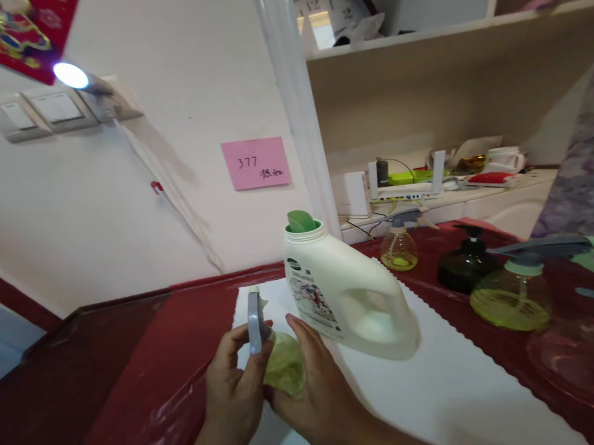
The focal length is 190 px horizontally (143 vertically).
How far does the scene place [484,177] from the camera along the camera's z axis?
2.356 ft

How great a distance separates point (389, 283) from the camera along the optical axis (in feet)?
0.820

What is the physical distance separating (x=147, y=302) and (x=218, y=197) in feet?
1.483

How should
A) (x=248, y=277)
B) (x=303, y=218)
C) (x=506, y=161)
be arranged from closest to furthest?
(x=303, y=218)
(x=248, y=277)
(x=506, y=161)

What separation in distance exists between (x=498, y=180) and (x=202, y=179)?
896 millimetres

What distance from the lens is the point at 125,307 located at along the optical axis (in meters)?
0.506

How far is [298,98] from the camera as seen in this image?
1.319 feet

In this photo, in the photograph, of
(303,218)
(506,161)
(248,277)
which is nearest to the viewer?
(303,218)

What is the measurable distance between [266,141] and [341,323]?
476 mm

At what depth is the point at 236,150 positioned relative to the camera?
0.426m

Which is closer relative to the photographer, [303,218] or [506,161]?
[303,218]

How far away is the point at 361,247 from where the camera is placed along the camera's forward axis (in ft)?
1.967

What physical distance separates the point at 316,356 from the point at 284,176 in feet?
1.425

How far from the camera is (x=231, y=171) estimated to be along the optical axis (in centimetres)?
44.5

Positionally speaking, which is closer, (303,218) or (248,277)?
(303,218)

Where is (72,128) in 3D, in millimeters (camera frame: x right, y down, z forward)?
(-440, -242, 339)

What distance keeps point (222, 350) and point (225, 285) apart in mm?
349

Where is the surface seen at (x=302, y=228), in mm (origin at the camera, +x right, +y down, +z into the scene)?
(5, 11, 264)

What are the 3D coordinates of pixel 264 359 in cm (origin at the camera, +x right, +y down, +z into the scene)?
(-4.0, 21.2, 22.5)

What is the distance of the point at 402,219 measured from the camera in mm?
433

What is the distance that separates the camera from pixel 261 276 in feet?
1.822

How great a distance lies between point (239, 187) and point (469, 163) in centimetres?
99.0
